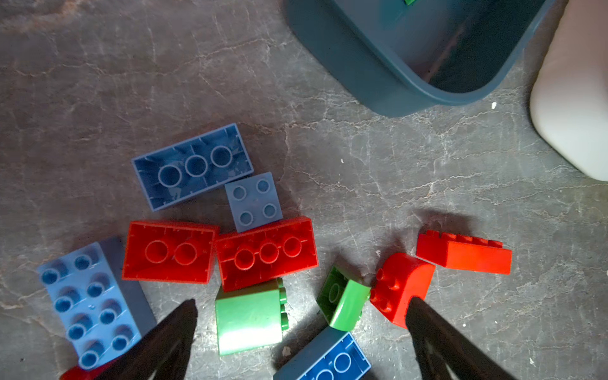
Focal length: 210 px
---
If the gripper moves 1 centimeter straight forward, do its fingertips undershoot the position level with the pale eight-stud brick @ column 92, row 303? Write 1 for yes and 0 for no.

1

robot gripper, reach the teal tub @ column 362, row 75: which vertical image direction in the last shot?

Up.

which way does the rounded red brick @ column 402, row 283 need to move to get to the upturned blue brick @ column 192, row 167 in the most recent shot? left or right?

Left.

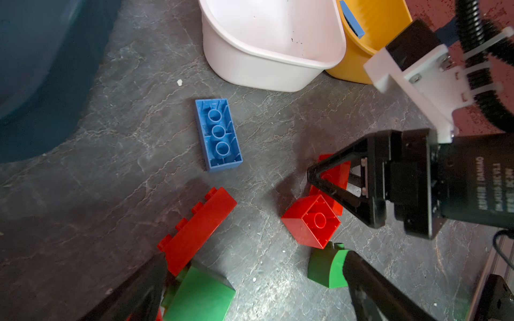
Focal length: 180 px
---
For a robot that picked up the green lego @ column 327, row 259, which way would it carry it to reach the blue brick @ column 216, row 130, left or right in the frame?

Left.

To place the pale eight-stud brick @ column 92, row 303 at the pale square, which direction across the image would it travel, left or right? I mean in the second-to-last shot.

Right.

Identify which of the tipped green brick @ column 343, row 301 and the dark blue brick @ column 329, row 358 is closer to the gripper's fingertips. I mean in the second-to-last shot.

The tipped green brick.

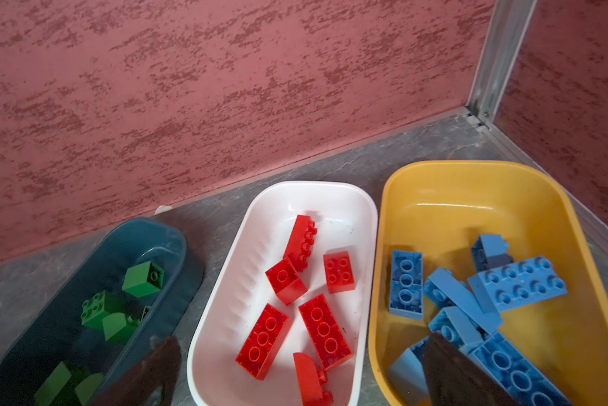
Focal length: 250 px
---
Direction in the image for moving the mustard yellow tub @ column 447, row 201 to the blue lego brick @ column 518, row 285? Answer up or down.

Down.

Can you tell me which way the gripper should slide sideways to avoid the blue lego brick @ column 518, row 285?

Left.

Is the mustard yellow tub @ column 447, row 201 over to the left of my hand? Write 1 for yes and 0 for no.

0

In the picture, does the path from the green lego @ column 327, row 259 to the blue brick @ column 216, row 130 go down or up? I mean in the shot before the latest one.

Up.

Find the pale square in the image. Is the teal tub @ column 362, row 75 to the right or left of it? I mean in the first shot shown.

Right.

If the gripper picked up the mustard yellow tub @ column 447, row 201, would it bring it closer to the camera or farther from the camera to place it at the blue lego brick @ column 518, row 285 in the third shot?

Closer.

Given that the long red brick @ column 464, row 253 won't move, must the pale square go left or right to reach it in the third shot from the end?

Right.

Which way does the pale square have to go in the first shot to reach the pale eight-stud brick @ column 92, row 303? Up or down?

Down.

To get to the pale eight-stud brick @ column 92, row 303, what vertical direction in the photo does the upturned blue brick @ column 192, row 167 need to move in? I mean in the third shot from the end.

Down.

